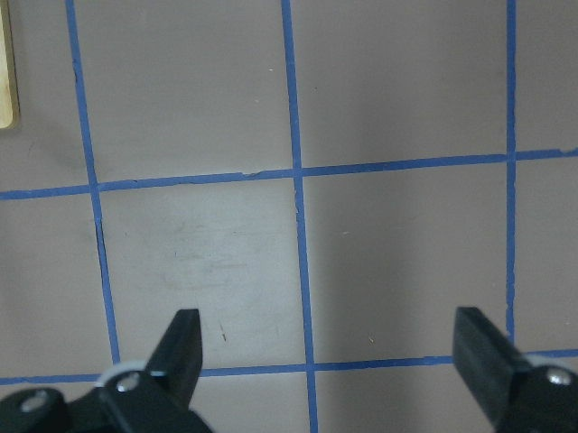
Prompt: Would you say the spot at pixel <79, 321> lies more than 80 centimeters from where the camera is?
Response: No.

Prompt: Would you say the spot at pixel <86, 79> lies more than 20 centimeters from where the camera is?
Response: Yes.

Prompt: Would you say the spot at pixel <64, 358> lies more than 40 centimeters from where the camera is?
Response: Yes.

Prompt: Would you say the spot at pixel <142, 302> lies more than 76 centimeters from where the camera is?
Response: No.

